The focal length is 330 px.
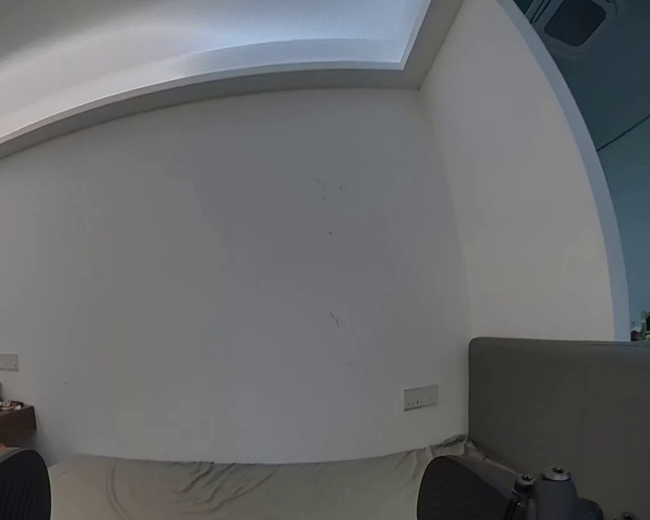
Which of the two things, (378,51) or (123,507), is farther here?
(378,51)

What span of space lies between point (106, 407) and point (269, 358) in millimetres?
845

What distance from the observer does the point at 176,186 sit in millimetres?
1447

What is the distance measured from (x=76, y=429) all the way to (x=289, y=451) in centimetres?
109.0

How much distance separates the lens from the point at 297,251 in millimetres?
1461

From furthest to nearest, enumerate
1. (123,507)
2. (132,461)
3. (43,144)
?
(43,144)
(132,461)
(123,507)

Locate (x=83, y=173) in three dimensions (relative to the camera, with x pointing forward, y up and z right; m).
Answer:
(1.400, 0.517, -1.268)

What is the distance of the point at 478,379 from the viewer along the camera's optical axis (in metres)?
1.329

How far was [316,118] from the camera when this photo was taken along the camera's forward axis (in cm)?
162.0

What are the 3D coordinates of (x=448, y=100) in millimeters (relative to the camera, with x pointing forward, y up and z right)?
(1484, 788, 655)

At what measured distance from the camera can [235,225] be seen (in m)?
1.448

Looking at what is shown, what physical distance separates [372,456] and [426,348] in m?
0.547

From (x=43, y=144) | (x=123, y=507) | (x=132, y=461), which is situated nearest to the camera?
(x=123, y=507)

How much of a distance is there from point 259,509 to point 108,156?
71.59 inches

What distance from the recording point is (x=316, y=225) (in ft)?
4.912

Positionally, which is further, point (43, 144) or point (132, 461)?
point (43, 144)

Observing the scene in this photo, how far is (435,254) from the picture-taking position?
155.2 cm

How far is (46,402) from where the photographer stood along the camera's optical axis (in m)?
1.132

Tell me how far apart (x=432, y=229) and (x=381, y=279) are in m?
0.371

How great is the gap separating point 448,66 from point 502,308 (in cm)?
112.9

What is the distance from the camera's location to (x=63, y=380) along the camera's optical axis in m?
1.175

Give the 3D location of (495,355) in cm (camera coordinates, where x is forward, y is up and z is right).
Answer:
(121.8, -36.0, 72.0)

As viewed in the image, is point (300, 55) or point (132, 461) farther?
point (300, 55)
